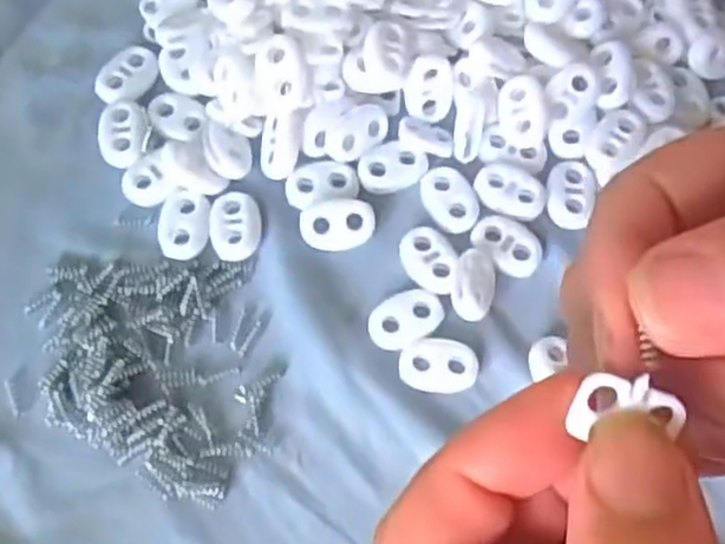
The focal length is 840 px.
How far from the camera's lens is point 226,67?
0.26 meters

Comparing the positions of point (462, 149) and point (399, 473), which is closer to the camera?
point (399, 473)

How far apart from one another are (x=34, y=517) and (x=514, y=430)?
0.15m

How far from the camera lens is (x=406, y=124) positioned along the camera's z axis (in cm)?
26.7

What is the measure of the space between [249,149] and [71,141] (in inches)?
2.25

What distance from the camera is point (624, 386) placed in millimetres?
134

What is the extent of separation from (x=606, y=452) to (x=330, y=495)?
115mm

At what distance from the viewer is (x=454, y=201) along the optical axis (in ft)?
0.85

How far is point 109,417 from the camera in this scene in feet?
0.76

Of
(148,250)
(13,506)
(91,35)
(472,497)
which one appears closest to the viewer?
(472,497)

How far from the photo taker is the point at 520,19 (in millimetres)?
272

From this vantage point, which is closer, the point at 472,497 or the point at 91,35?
the point at 472,497

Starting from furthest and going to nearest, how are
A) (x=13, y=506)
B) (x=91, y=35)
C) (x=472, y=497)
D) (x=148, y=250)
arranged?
1. (x=91, y=35)
2. (x=148, y=250)
3. (x=13, y=506)
4. (x=472, y=497)

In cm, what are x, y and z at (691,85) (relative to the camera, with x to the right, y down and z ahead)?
(10.7, -6.1, 27.2)

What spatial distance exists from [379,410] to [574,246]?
7.9 centimetres

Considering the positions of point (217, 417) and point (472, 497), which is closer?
point (472, 497)

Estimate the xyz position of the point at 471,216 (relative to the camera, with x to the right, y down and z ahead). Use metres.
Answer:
(0.033, -0.017, 0.256)

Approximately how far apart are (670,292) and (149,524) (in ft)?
0.51

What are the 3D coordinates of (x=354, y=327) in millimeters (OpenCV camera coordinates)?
(-2, 16, 244)

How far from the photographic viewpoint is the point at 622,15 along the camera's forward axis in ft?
0.90

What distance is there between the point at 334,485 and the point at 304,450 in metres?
0.01

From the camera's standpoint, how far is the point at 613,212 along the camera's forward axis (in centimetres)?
16.0

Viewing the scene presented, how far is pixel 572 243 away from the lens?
0.26m
